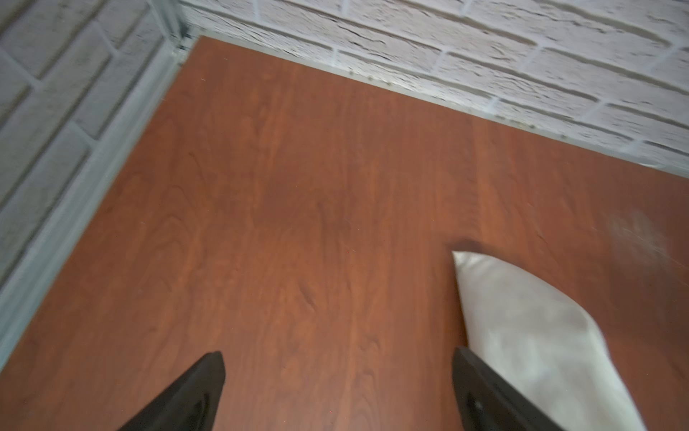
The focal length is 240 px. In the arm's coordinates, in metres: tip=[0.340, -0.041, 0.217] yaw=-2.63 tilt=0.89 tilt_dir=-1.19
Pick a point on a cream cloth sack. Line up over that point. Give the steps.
Cream cloth sack: pixel (534, 336)
Going straight down, the gripper lands at: (311, 342)
Offset right in the image ≈ 0.224 m
Offset up in the image ≈ 0.007 m
Image right, in the arm's axes = (cos(yaw), sin(yaw)) = (cos(-2.63), sin(-2.63)) = (-0.872, -0.490)
Image up, in the arm's axes = (-sin(yaw), cos(yaw)) = (0.490, -0.872)
Move = offset right × image right + offset up × image up = 0.224 × (-0.872, -0.490) + 0.007 × (0.490, -0.872) = (-0.192, -0.116) m
Target = tip + move = (0.340, -0.041) + (-0.192, -0.116) = (0.148, -0.157) m
Length of the move = √((-0.192)² + (-0.116)²) = 0.224 m
Lined up before moving (within 0.02 m)? 0.224 ≥ 0.02, so no
